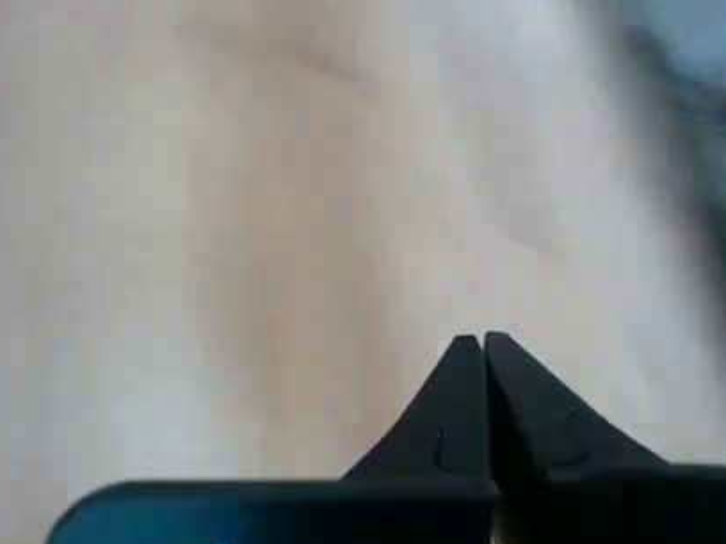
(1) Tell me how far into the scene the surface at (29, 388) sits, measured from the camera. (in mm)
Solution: About 185 mm
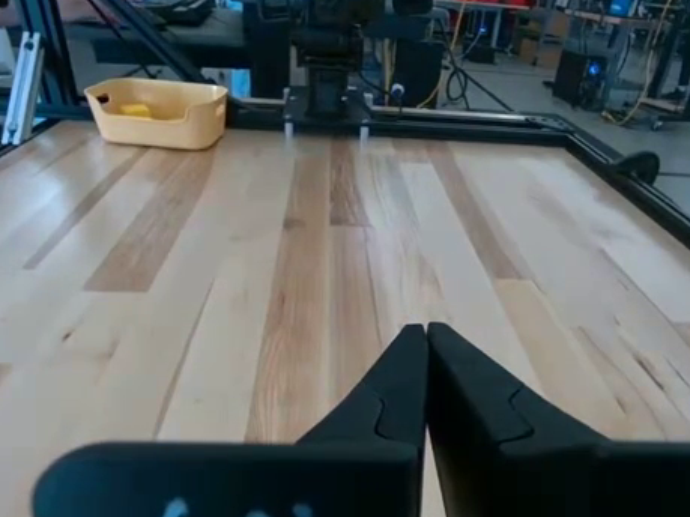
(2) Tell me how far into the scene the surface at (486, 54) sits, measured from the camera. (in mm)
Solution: About 5105 mm
